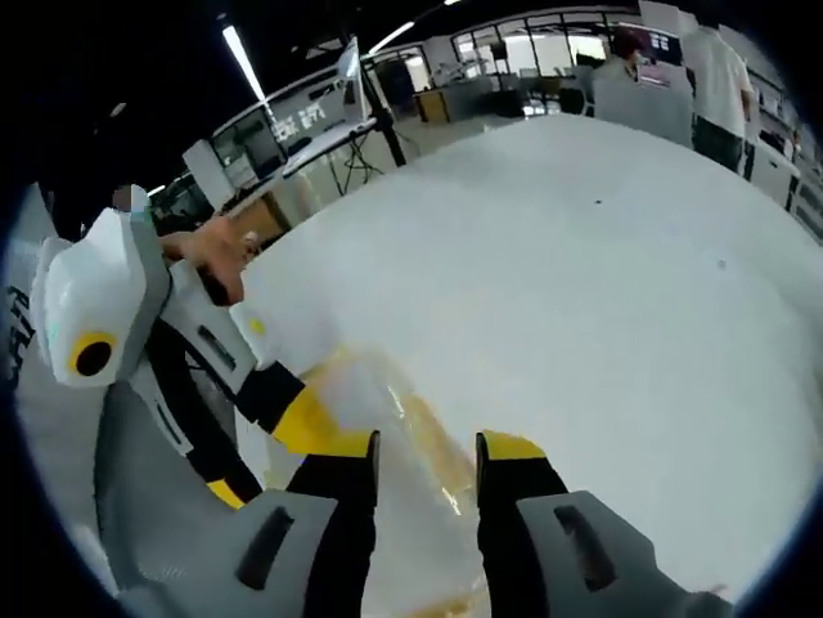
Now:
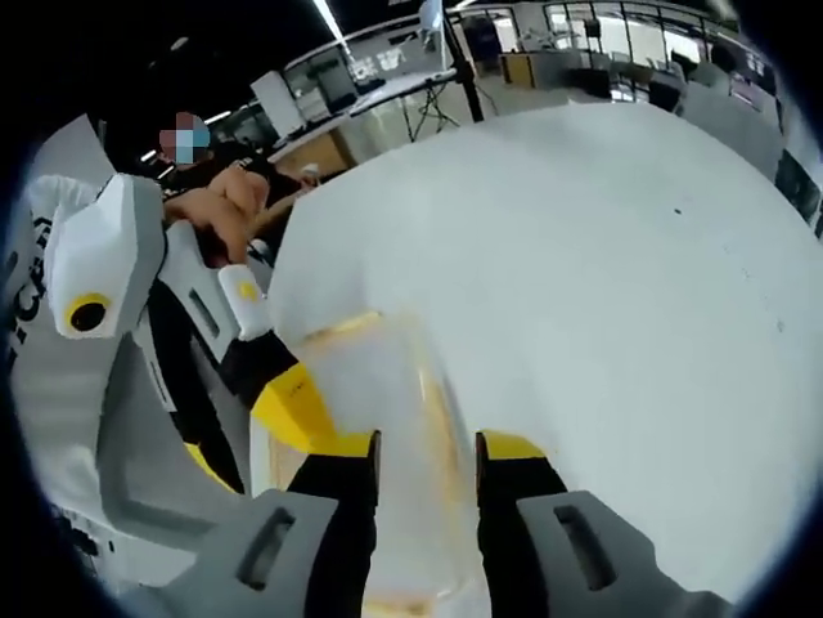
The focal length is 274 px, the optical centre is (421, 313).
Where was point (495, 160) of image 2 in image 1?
[425, 197]
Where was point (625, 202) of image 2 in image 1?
[550, 206]
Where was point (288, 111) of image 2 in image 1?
[219, 181]
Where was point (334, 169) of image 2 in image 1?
[272, 234]
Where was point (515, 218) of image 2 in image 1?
[453, 244]
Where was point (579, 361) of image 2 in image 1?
[541, 348]
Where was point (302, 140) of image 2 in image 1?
[239, 208]
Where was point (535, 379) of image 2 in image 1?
[506, 373]
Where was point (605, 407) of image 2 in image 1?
[577, 379]
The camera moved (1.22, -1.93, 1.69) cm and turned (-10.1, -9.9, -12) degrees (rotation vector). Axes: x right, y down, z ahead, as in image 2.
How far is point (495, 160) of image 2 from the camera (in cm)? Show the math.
Same point in image 1: (425, 197)
Lens distortion: too large to triangulate
Depth by eye: about 38.9 cm
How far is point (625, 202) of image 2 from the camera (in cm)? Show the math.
Same point in image 1: (550, 206)
Lens distortion: too large to triangulate
Depth by eye: about 25.4 cm
